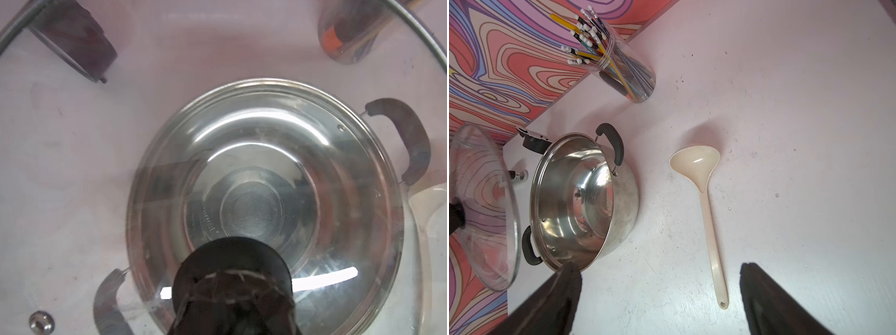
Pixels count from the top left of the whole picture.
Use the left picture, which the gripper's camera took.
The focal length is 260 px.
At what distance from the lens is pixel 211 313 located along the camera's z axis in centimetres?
6.7

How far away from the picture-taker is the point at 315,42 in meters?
0.383

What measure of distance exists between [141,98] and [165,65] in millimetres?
53

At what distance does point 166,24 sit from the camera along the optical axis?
0.372m

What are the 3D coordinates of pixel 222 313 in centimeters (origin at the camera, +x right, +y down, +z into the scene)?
(0.0, 3.6, 6.6)

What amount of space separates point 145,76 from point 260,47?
162 millimetres

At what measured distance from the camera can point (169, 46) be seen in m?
0.367

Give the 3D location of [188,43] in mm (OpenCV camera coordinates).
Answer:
(-45, -156, 369)

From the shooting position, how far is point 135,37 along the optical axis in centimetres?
36.7

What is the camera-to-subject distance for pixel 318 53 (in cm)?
38.1

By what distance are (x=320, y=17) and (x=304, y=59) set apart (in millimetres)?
63

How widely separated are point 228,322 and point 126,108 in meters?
0.331

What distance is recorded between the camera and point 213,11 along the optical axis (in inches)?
14.90

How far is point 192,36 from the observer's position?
0.371 m
